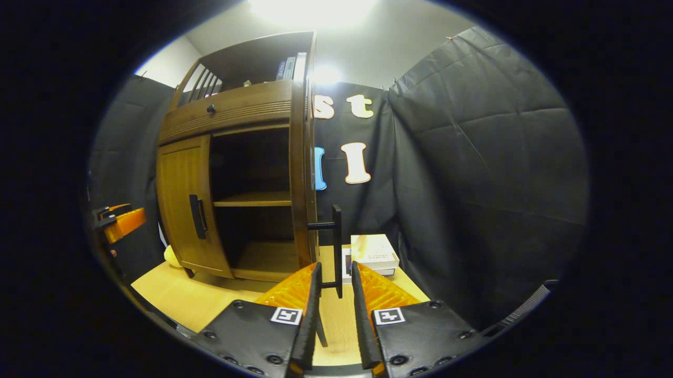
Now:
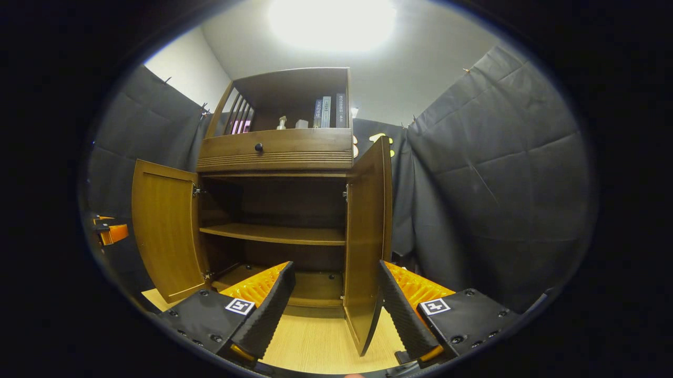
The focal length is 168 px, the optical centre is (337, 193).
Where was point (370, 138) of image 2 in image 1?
[347, 99]
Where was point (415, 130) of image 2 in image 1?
[395, 92]
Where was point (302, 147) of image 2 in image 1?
[252, 101]
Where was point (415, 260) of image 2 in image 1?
[398, 227]
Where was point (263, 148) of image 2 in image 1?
[215, 109]
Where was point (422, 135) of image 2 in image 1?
[403, 95]
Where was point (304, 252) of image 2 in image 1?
[275, 219]
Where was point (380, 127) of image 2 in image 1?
[359, 89]
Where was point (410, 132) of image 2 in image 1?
[390, 93]
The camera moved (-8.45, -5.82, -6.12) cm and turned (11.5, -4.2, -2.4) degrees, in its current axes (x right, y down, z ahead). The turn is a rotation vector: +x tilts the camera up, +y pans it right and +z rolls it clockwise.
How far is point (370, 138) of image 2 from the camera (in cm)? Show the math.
In image 1: (347, 99)
Lens distortion: too large to triangulate
Depth by eye ≈ 134.5 cm
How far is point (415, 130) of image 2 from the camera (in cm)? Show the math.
In image 1: (395, 92)
Lens distortion: too large to triangulate
Depth by eye ≈ 120.2 cm
